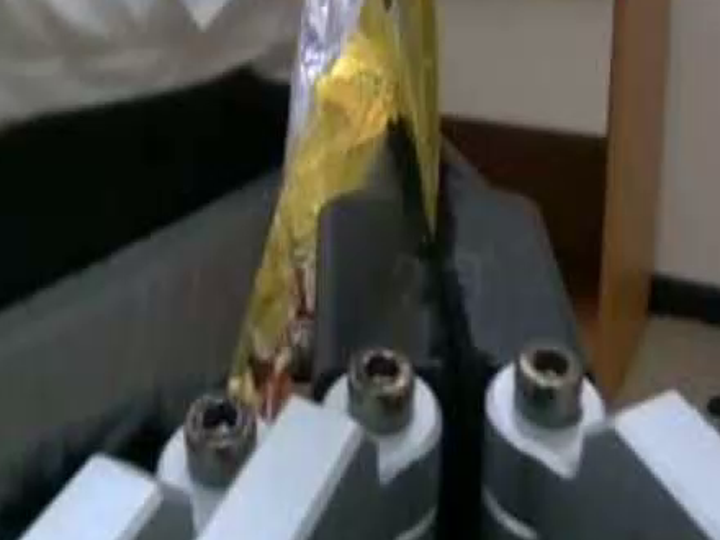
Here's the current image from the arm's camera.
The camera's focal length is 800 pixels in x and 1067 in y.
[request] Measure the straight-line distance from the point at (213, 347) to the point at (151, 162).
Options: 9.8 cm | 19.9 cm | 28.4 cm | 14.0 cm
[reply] 19.9 cm
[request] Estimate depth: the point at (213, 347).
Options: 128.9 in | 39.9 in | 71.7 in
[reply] 39.9 in
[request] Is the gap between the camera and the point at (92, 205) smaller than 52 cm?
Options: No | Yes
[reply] No
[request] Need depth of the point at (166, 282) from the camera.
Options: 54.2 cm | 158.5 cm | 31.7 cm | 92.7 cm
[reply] 92.7 cm
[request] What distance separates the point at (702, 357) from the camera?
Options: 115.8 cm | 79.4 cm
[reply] 115.8 cm
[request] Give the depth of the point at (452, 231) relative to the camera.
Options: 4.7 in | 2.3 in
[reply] 4.7 in
